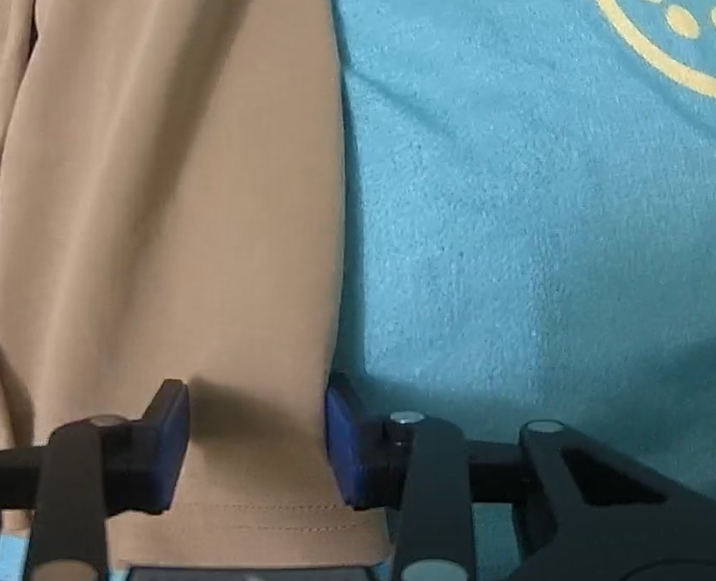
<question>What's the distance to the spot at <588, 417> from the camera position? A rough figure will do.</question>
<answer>Roughly 14 cm from the viewpoint.</answer>
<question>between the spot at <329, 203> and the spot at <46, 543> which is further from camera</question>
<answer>The spot at <329, 203> is further.</answer>
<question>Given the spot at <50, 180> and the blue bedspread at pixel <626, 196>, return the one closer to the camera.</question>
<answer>Going with the blue bedspread at pixel <626, 196>.</answer>
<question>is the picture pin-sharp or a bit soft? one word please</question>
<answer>soft</answer>
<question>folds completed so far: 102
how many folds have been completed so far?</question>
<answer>102 folds</answer>
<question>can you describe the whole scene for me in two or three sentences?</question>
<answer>a tan piece of fabric with a stitched hem lies on top of a blue cloth that has a yellow design in the top right corner. two dark gripper fingers reach in from the bottom, one on the tan fabric and one right at its edge. the tan fabric has some soft folds running down it.</answer>
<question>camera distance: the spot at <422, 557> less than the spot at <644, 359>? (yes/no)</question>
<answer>yes</answer>
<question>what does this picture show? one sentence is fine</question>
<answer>it shows a robot gripper over a tan piece of fabric resting on a blue cloth with a yellow pattern in the corner.</answer>
